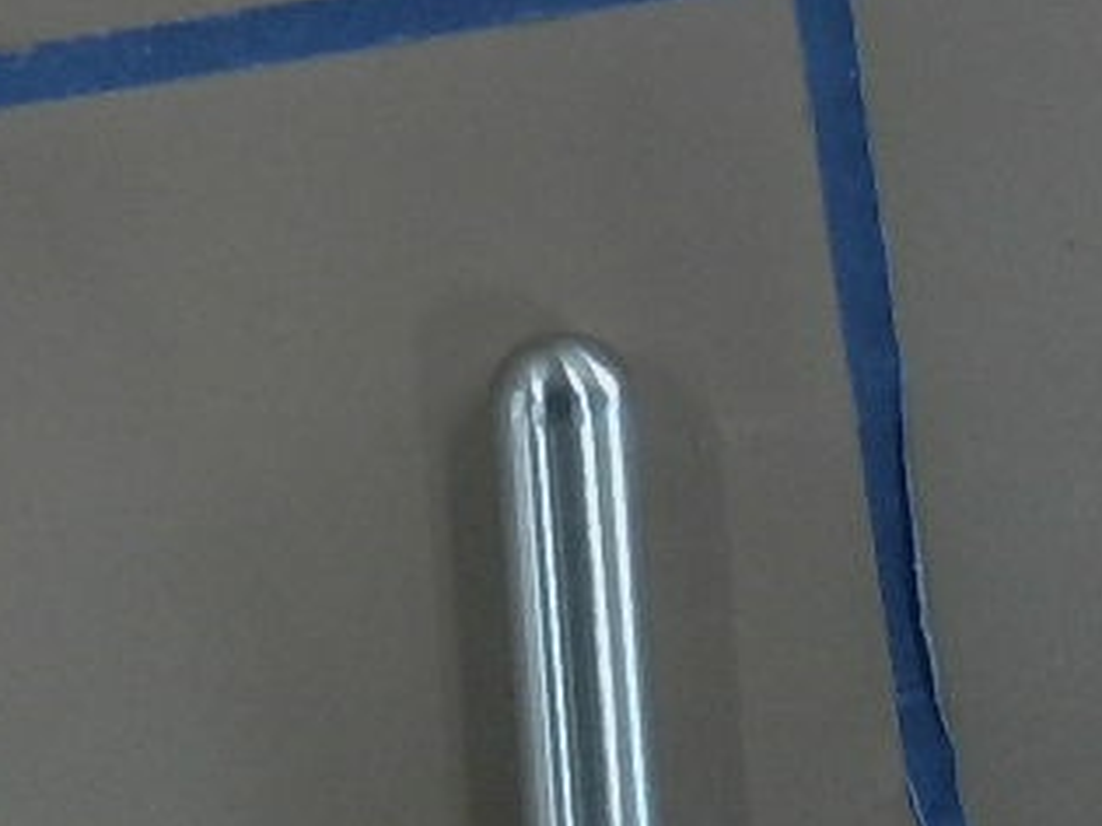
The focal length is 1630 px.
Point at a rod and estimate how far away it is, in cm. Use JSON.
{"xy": [564, 421], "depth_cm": 27.8}
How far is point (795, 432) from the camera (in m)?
0.285
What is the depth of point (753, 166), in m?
0.279
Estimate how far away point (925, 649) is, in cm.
29.2
